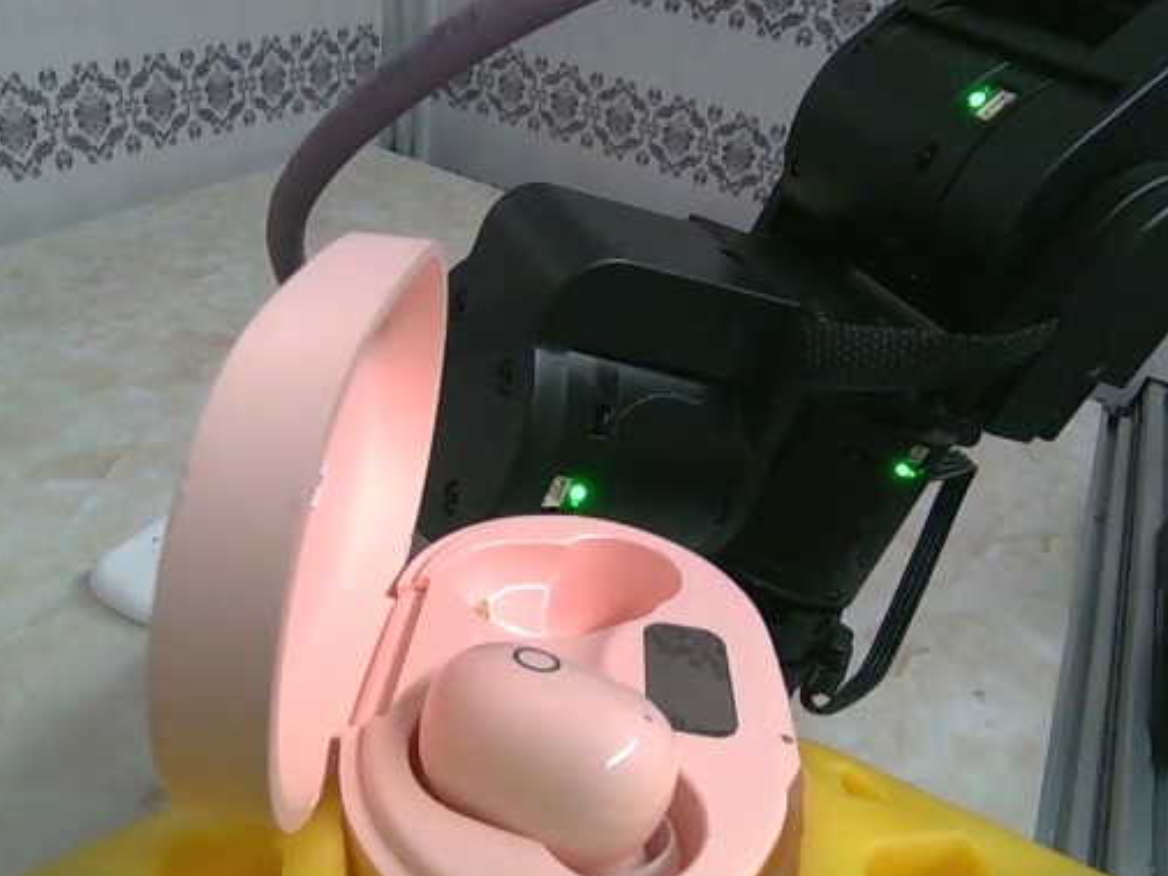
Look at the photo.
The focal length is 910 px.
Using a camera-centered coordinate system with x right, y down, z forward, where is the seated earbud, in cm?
[-0.1, 2.2, 6.7]
